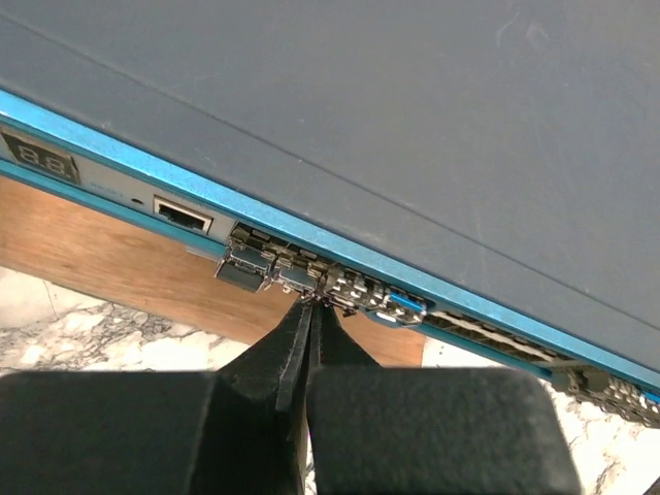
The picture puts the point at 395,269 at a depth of 10 cm.
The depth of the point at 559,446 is 3 cm.
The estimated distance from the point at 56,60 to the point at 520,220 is 13 cm.
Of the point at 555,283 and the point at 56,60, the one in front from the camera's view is the point at 56,60.
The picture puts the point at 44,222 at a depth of 34 cm.
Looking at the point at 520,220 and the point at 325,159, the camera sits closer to the point at 325,159.
